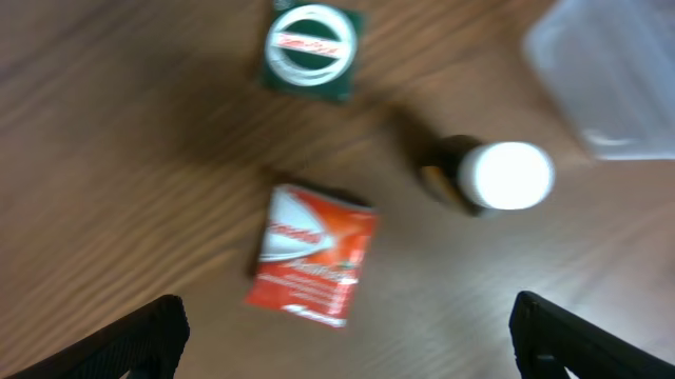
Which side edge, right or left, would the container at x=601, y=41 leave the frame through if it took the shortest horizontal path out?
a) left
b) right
b)

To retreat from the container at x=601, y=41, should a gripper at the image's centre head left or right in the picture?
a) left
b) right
a)

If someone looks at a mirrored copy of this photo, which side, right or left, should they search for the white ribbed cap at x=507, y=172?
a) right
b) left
b)

